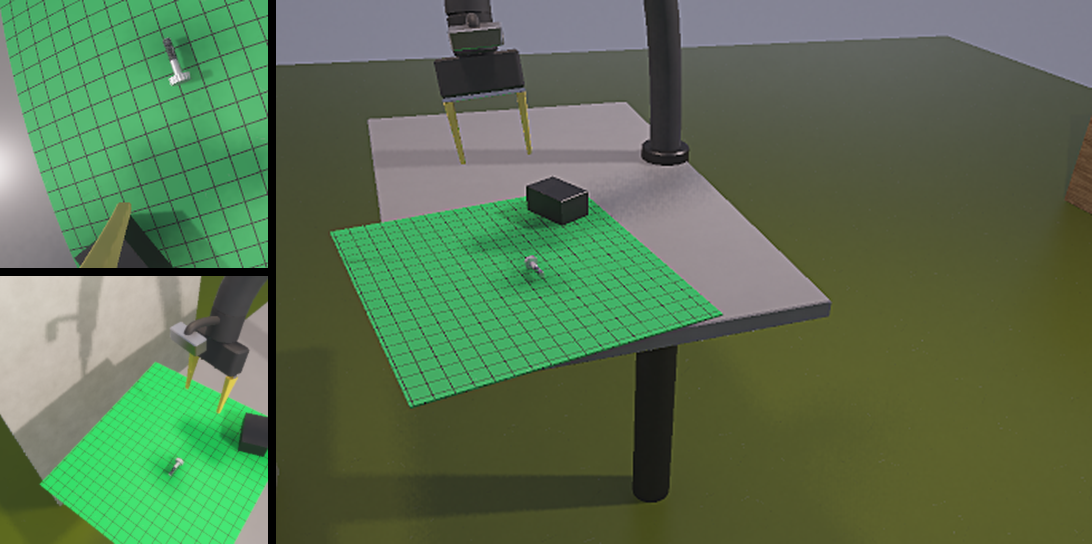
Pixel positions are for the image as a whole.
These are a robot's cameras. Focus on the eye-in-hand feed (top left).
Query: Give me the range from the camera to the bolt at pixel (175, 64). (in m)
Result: Close to 0.277m.
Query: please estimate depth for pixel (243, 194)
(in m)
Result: I'd estimate 0.277m.
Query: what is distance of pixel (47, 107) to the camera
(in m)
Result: Its depth is about 0.334m.
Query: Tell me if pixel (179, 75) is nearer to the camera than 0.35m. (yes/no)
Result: yes
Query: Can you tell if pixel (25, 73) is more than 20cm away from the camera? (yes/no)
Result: yes
